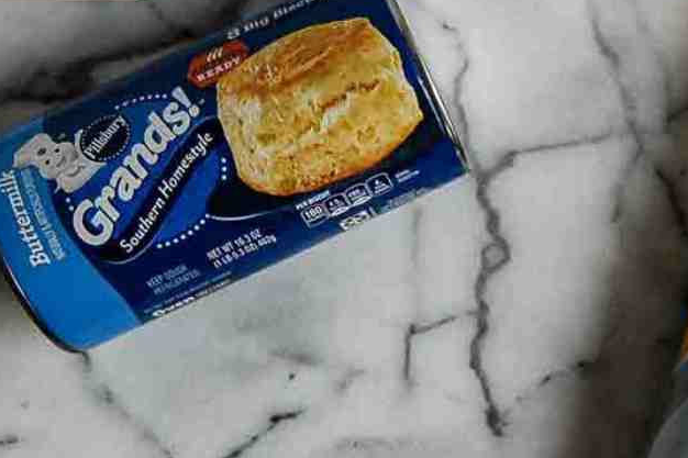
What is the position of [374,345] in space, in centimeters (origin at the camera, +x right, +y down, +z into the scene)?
(2, 6, 69)

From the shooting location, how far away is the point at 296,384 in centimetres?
69

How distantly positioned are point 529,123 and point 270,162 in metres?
0.16

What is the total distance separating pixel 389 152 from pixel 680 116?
18cm

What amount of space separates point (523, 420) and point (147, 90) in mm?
257

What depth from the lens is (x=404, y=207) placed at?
68 cm

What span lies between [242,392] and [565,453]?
17 cm

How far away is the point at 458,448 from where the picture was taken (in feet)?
2.24

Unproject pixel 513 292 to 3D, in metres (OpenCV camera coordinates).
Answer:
(0.09, 0.03, 0.68)

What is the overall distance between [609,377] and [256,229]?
21 centimetres

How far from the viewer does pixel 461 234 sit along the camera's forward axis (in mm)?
682

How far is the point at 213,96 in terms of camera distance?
1.97 ft

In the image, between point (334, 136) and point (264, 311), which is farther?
point (264, 311)

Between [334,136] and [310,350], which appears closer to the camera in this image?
[334,136]

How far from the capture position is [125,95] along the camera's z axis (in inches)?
24.3

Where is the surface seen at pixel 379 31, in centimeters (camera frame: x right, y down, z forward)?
(2, -9, 59)

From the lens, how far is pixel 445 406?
2.24 ft

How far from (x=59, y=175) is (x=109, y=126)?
0.10 ft

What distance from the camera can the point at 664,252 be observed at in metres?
0.67

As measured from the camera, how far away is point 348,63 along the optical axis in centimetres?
58
